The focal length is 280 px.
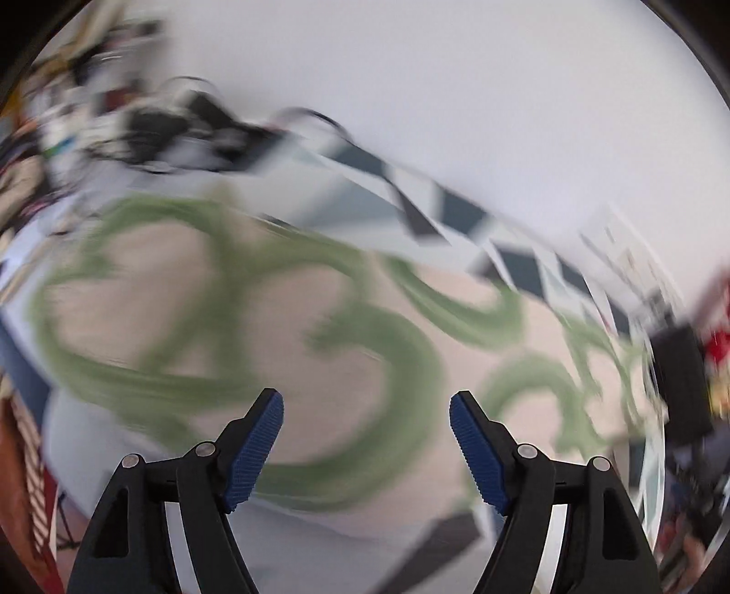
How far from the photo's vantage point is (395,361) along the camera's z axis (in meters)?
0.223

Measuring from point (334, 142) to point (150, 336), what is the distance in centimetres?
38.6

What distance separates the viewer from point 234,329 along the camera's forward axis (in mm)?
201

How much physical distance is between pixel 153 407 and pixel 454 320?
269 mm

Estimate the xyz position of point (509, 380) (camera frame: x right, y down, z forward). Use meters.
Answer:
(0.141, 0.064, 0.242)

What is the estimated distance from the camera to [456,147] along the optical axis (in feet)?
1.232

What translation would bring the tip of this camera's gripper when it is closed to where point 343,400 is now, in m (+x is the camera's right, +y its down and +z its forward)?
(-0.015, 0.027, 0.065)

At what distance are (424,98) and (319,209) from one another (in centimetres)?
25.5

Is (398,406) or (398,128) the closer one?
(398,406)

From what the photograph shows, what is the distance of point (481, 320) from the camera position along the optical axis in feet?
0.894

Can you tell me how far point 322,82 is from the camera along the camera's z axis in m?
0.345

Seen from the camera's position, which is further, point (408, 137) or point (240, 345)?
point (408, 137)

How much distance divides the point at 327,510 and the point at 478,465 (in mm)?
125

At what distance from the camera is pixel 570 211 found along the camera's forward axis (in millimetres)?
369

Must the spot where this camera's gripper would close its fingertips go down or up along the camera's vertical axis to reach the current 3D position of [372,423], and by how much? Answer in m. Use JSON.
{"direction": "down", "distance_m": 0.044}

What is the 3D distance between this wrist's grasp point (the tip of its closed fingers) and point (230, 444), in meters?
0.071

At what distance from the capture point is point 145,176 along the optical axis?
26.0cm

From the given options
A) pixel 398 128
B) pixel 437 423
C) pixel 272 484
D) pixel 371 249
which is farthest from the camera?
pixel 398 128

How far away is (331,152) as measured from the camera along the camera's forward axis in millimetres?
371

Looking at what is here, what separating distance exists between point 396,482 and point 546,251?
43.6 cm

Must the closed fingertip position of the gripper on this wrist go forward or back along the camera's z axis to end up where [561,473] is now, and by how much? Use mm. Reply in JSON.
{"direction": "back", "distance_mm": 71}

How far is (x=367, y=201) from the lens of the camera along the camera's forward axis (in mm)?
328

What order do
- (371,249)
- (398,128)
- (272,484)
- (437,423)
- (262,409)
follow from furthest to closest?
1. (398,128)
2. (371,249)
3. (437,423)
4. (272,484)
5. (262,409)

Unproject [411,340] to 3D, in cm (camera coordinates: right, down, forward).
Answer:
(4.1, 2.2, 23.9)

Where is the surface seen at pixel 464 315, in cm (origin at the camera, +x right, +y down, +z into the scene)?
(10.0, 0.1, 26.9)

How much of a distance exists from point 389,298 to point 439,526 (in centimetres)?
20.0
